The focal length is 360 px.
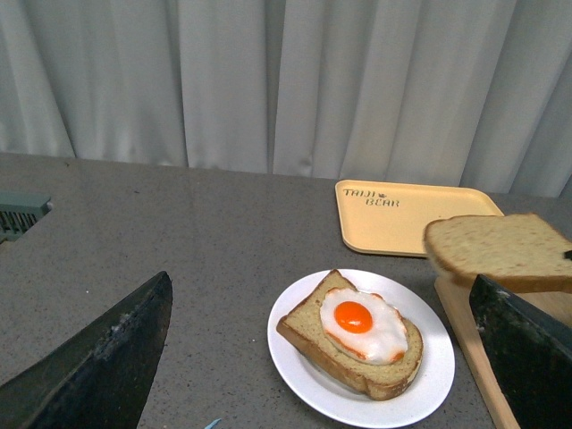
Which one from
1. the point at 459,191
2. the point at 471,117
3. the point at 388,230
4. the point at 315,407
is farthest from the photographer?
the point at 459,191

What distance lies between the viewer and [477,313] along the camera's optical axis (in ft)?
0.31

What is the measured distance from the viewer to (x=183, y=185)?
707 millimetres

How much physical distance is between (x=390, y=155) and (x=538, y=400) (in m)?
0.67

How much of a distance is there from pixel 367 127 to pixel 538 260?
1.320 ft

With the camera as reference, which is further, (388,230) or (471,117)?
(471,117)

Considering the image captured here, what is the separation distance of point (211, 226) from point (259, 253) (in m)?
0.11

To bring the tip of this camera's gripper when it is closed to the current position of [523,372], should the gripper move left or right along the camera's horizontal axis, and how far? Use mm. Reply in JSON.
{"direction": "right", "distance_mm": 43}

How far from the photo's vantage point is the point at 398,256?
55.1 cm

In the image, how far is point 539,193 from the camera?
0.76 metres

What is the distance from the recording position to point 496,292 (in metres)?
0.09

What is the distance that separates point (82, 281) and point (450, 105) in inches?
26.13

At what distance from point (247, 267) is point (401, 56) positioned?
43.4 cm

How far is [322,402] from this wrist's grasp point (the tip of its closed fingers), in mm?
264

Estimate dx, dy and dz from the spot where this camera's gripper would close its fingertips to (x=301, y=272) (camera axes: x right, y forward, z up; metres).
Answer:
(0.013, 0.407, -0.056)

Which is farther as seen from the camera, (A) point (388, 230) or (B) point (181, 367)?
(A) point (388, 230)

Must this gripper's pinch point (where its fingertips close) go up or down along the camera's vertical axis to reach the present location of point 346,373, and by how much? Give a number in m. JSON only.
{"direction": "down", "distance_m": 0.130}

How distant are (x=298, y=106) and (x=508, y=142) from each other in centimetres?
41.6

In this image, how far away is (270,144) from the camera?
0.74 meters

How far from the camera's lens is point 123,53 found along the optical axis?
63.6cm

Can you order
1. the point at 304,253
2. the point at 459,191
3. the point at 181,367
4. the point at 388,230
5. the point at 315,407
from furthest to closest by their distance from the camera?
the point at 459,191, the point at 388,230, the point at 304,253, the point at 181,367, the point at 315,407

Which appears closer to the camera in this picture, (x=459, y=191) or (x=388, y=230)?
(x=388, y=230)

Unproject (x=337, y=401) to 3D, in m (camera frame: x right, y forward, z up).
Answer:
(0.048, 0.325, -0.167)

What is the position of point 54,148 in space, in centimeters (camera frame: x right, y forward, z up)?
(-50.3, 76.9, 15.4)

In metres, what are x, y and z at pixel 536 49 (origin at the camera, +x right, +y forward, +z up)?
(0.429, 0.604, 0.291)

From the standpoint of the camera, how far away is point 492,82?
25.60 inches

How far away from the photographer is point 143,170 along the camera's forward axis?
75.4cm
